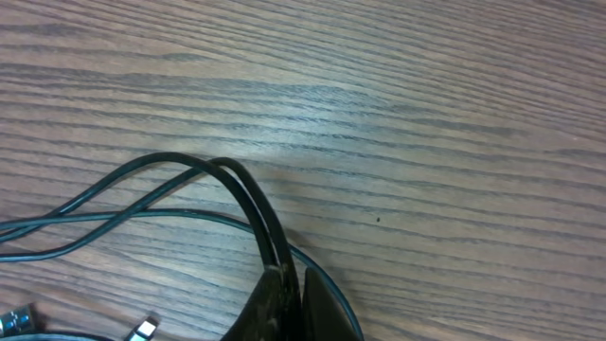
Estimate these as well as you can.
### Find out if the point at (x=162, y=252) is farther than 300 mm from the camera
No.

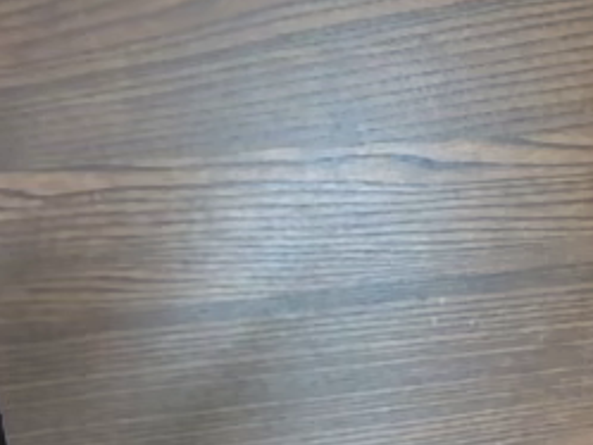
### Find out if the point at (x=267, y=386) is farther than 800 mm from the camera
No.

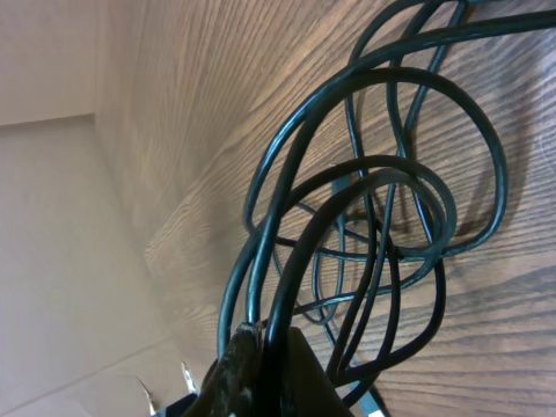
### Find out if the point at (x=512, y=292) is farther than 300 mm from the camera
No.

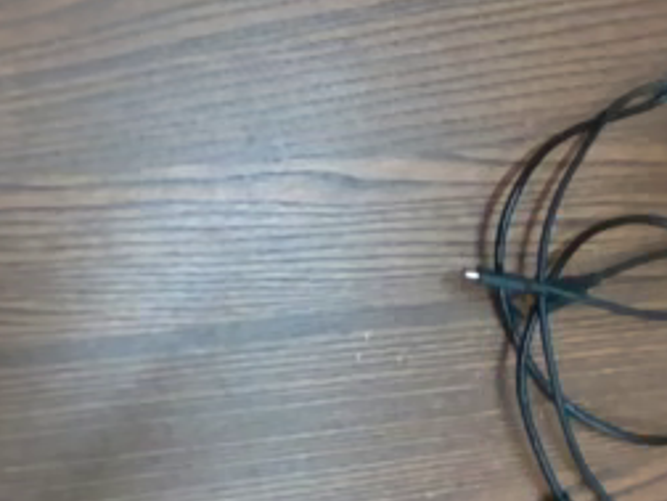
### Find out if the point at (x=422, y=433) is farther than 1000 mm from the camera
No.

